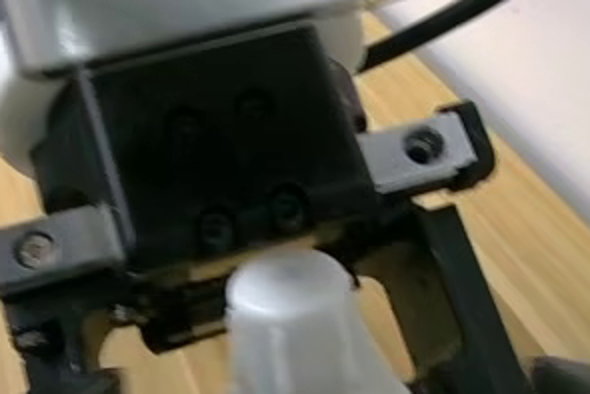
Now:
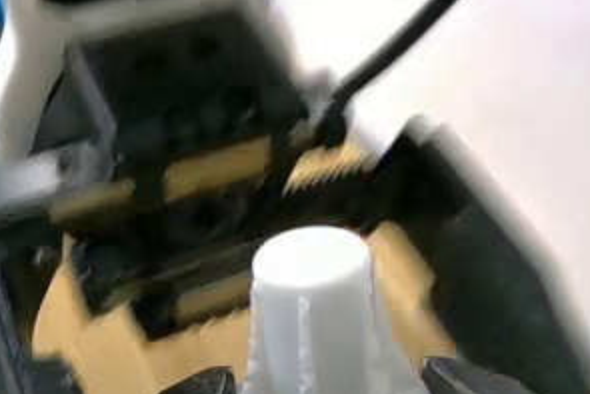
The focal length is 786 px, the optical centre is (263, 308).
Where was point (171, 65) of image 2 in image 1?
moved
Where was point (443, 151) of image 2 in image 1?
moved
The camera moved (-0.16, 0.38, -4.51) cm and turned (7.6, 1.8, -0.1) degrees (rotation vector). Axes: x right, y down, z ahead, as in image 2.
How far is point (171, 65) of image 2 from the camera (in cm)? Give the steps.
Same point in image 1: it moved, so can't triangulate
Estimated depth ~ 13.8 cm
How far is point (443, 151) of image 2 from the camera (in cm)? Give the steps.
Same point in image 1: it moved, so can't triangulate
Estimated depth ~ 15.3 cm
